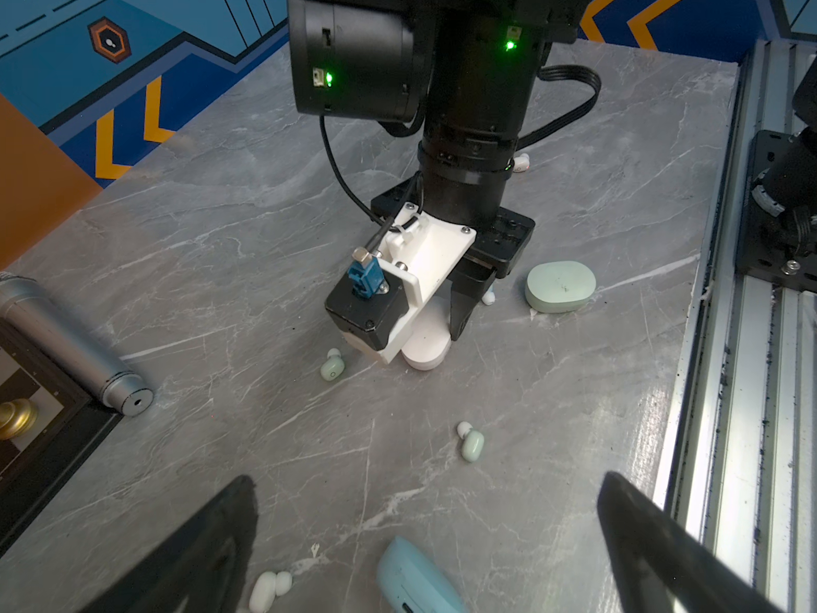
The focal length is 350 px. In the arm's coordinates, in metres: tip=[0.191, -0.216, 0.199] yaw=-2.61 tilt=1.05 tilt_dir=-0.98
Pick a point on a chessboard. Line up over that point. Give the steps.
Chessboard: at (31, 457)
Going straight down, the gripper lands at: (450, 525)
Offset right in the image ≈ -0.315 m
Offset up in the image ≈ 0.042 m
Image right, in the arm's axes = (cos(yaw), sin(yaw)) = (cos(-2.61), sin(-2.61)) = (-0.862, -0.507)
Image up, in the arm's axes = (-sin(yaw), cos(yaw)) = (0.507, -0.862)
Move = offset right · image right + offset up · image up = -0.315 · (-0.862, -0.507) + 0.042 · (0.507, -0.862) = (0.293, 0.124) m
New position = tip + move = (0.191, -0.216) + (0.293, 0.124) = (0.484, -0.092) m
Distance to move = √(0.293² + 0.124²) = 0.318 m
Lined up to begin with (within 0.02 m)? 0.318 ≥ 0.02, so no
